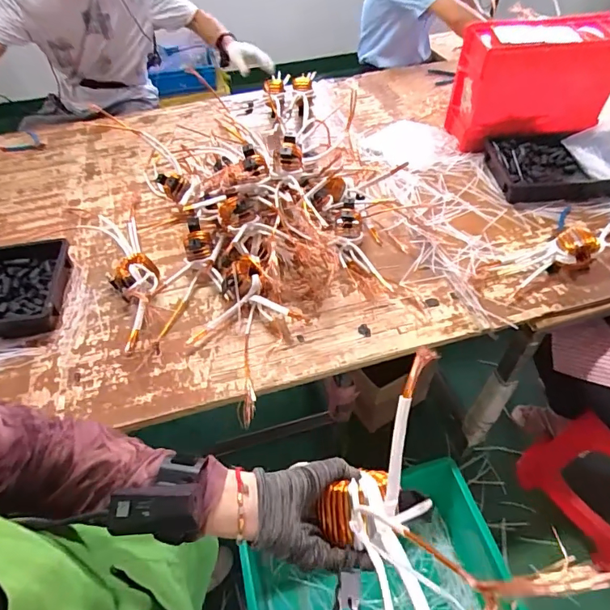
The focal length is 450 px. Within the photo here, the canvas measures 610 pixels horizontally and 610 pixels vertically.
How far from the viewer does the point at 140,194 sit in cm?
118.6

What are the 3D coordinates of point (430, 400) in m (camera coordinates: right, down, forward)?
(0.440, 0.332, 1.567)

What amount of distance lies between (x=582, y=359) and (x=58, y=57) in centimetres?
178.8

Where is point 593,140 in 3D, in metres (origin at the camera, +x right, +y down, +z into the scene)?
(0.774, -0.442, 1.203)

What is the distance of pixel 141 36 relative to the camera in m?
1.465

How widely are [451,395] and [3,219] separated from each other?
1436mm

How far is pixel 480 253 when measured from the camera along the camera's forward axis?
40.14 inches

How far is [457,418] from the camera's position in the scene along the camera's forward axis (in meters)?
1.547

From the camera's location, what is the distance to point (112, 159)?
1.336 m

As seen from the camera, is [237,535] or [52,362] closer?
[237,535]

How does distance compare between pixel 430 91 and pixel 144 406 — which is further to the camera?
pixel 430 91

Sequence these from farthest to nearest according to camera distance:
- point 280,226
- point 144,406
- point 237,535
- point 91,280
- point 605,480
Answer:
point 605,480 → point 91,280 → point 280,226 → point 144,406 → point 237,535

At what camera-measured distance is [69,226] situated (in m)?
1.104

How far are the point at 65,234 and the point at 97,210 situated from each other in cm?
11.1

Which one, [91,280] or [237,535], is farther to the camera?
[91,280]

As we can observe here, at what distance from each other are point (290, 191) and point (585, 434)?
1.066 metres

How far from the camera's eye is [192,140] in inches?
54.25

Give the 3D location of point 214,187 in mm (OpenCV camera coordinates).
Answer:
(-208, -271, 1033)

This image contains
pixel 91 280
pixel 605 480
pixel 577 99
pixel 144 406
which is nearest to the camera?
pixel 144 406

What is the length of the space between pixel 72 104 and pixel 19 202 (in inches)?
22.83

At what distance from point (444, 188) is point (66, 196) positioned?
1.011 metres

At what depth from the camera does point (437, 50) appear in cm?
190.8

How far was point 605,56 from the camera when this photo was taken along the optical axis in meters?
1.092
